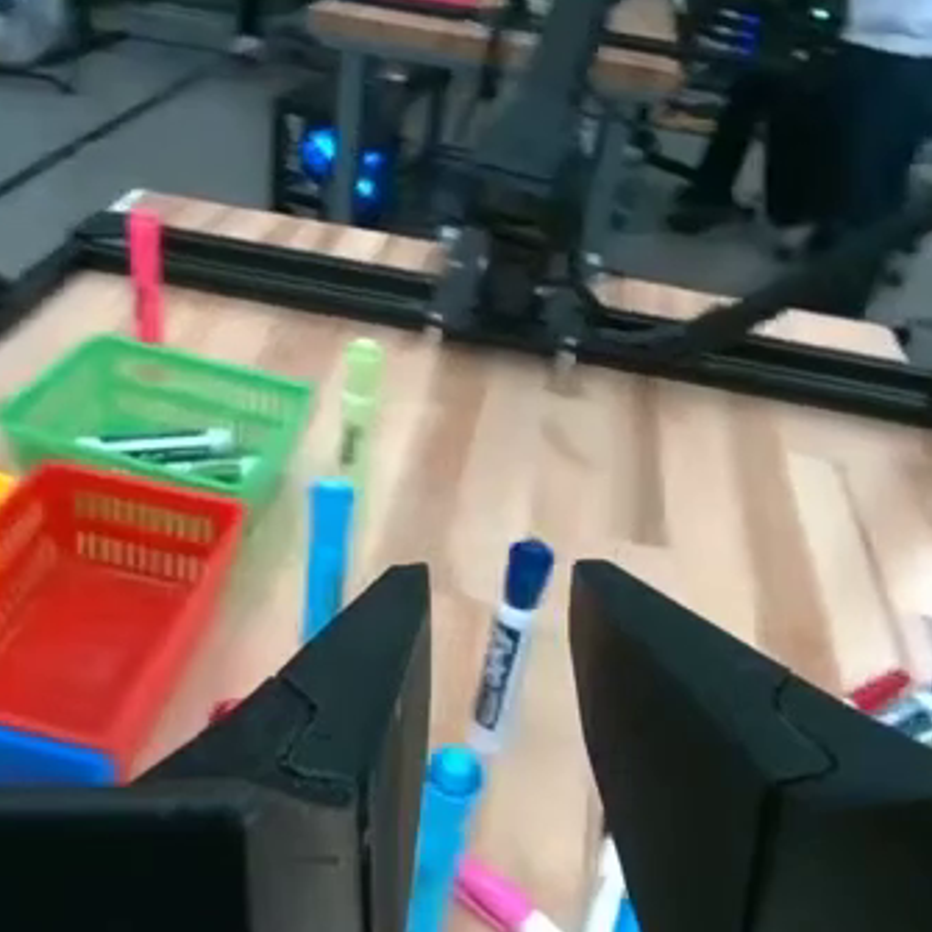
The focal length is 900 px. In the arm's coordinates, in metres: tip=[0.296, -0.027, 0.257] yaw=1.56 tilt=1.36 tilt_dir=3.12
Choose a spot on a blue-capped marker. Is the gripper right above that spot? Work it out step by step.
Blue-capped marker: at (510, 635)
Spot straight below the gripper: below the image
Gap right in the image ≈ 0.038 m
Gap up in the image ≈ 0.190 m
Image right, in the arm's axes = (cos(yaw), sin(yaw)) = (cos(1.56), sin(1.56)) = (0.011, 1.000)
Image up, in the arm's axes = (-sin(yaw), cos(yaw)) = (-1.000, 0.011)
Move = gap right · image right + gap up · image up = 0.038 · (0.011, 1.000) + 0.190 · (-1.000, 0.011) = (-0.190, 0.040) m
New position = tip + move = (0.296, -0.027) + (-0.190, 0.040) = (0.106, 0.013) m
Distance to move = √((-0.190)² + 0.040²) = 0.194 m
Lined up (within 0.02 m)? 0.194 ≥ 0.02, so no
